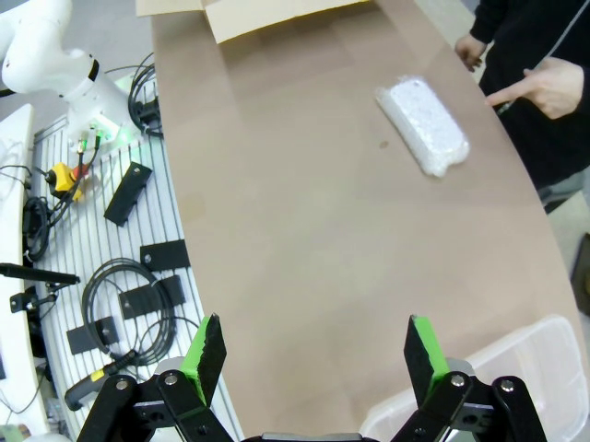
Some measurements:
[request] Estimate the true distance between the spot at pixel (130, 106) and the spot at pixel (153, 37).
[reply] 0.184 m
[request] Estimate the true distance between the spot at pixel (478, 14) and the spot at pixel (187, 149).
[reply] 0.693 m
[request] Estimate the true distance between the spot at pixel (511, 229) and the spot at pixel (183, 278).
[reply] 0.614 m
